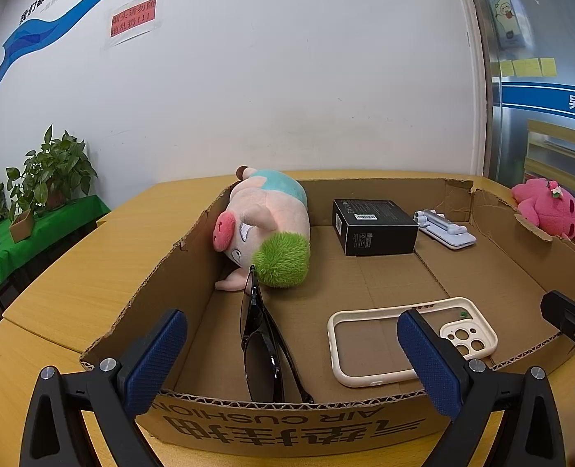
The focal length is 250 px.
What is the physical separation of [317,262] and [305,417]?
235 millimetres

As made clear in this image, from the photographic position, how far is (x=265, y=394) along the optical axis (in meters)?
0.14

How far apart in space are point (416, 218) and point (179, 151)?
0.82m

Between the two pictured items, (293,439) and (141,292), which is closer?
(293,439)

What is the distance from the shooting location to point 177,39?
0.66 metres

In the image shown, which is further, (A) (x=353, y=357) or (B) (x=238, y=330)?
(B) (x=238, y=330)

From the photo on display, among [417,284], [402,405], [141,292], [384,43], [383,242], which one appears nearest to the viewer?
[402,405]

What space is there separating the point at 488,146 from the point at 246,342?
46.21 inches

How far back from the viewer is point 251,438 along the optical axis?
0.09 meters

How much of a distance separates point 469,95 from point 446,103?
13.6 cm

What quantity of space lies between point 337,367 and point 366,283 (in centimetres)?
12.1

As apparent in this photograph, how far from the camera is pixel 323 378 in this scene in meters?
0.16

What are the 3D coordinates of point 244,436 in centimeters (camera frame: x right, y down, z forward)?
(-2.1, 9.5, 8.9)

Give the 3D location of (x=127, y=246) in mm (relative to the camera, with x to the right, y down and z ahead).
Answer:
(-288, 21, 390)

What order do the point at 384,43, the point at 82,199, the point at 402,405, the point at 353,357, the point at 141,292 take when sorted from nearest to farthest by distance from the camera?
the point at 402,405, the point at 141,292, the point at 353,357, the point at 384,43, the point at 82,199

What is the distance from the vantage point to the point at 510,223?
0.909ft

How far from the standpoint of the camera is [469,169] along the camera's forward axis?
85.7cm

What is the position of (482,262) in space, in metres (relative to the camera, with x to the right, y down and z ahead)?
(0.269, 0.040, 0.272)

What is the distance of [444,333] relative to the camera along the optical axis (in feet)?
0.59

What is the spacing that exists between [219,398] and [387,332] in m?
0.15

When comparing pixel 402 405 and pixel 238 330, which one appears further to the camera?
pixel 238 330

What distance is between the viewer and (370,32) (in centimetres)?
65.2

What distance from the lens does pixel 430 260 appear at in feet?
0.95
